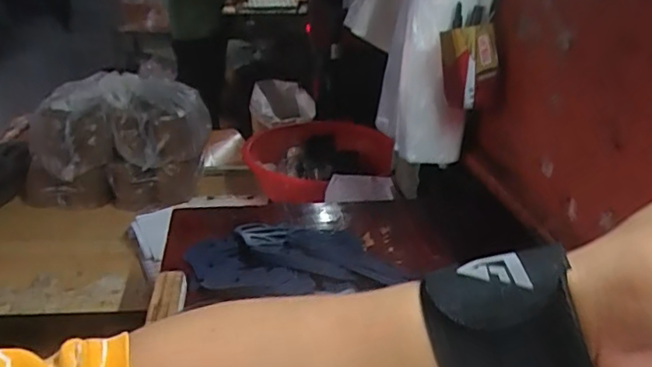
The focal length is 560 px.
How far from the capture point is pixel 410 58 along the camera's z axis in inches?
32.25

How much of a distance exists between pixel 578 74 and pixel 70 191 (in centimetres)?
110.7

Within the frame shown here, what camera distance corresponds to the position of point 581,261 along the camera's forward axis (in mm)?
201

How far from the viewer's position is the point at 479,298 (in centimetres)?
20.4

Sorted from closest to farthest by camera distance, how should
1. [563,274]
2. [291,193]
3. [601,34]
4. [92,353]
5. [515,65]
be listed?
[563,274] < [92,353] < [601,34] < [515,65] < [291,193]

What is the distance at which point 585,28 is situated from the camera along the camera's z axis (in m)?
0.584

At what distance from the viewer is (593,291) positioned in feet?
0.623

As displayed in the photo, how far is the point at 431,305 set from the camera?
8.33 inches

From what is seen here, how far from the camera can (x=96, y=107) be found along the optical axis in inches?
47.40

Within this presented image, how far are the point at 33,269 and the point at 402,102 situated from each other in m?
0.876

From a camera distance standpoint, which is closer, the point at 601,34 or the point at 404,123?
the point at 601,34

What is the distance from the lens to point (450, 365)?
206mm

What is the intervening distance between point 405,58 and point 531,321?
0.675m

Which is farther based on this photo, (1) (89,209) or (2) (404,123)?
(1) (89,209)

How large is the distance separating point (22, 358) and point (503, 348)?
0.189m

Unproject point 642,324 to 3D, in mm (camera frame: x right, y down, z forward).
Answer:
(102, 46, 182)

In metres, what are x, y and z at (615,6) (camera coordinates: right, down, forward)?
(0.271, -0.166, 0.525)

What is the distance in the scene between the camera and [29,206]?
1.308 metres

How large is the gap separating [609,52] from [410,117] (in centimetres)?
31.6

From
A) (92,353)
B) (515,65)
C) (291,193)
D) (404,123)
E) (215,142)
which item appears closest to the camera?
(92,353)

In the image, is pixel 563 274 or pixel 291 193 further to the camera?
pixel 291 193

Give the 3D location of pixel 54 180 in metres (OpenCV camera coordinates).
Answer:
(-0.635, -0.008, 1.311)

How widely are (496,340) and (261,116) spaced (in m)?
2.541
